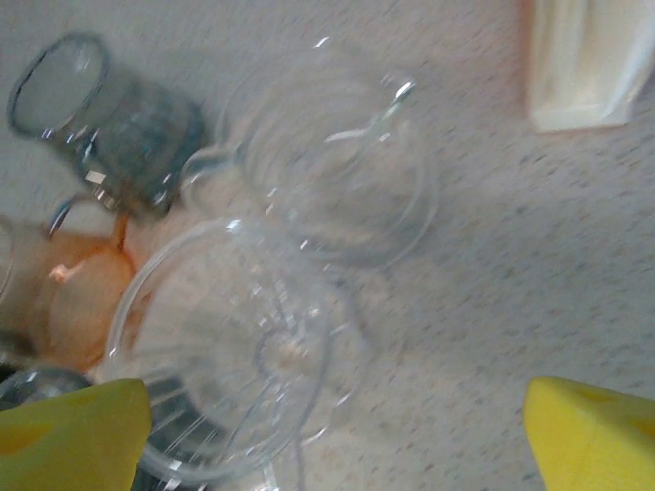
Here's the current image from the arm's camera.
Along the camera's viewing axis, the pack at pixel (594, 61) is 19.4 cm out.
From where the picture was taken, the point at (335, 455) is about 21.2 cm away.
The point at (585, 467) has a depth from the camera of 7.2 cm.
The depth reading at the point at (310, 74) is 30.6 cm.
